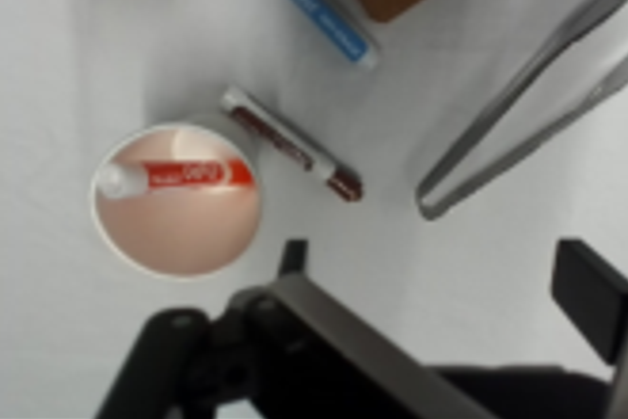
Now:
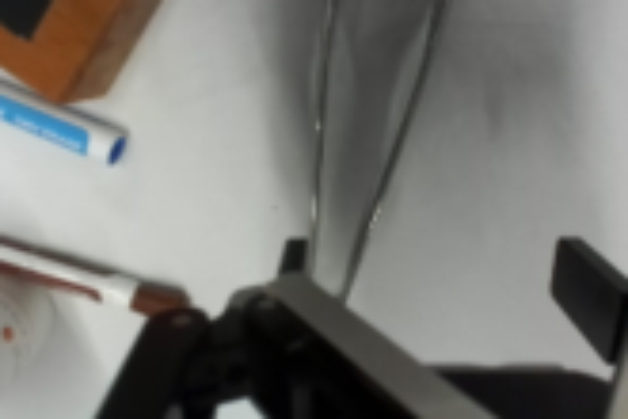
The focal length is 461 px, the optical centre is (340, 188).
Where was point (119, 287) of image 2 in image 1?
[325, 164]
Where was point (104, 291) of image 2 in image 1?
[316, 163]
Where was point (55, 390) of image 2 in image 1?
hidden
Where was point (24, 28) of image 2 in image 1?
out of view
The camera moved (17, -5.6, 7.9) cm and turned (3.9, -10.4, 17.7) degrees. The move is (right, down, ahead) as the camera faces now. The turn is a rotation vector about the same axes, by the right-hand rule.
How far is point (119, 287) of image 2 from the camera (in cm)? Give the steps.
Same point in image 1: (325, 164)
Lens distortion: small
Corrected for the turn = (325, 164) rotated by (-3.9, 10.4, -17.7) degrees = (406, 188)
Shift in x = 406 - 119 = 287 px
Pixels from centre = 406 - 340 = 66 px
Depth = (focal length * move right - pixels from centre * move ahead) / shift = (461 * 17 - 66 * 7.9) / 287 = (7837 - 521.4) / 287 = 7315.6 / 287 = 25.5 cm
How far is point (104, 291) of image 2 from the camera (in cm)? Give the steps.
Same point in image 1: (316, 163)
Lens distortion: small
Corrected for the turn = (316, 163) rotated by (-3.9, 10.4, -17.7) degrees = (397, 190)
Shift in x = 397 - 104 = 293 px
Pixels from centre = 397 - 340 = 57 px
Depth = (focal length * move right - pixels from centre * move ahead) / shift = (461 * 17 - 57 * 7.9) / 293 = (7837 - 450.3) / 293 = 7386.7 / 293 = 25.2 cm
